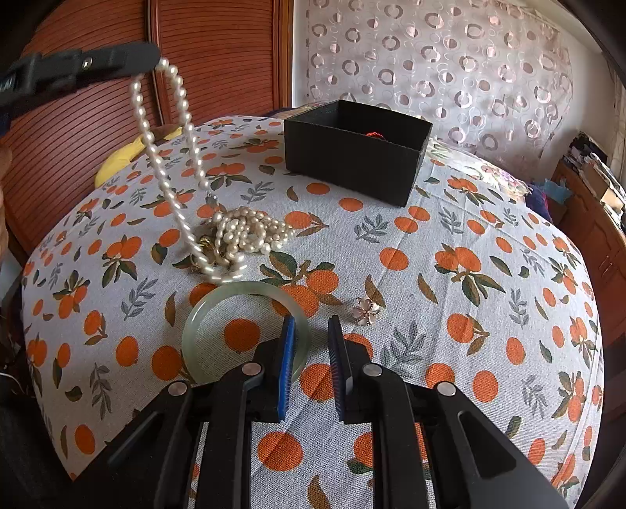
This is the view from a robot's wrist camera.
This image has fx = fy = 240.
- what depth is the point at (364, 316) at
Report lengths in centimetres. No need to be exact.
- ~13 centimetres.
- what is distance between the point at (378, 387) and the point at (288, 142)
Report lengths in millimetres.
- ~215 millimetres.
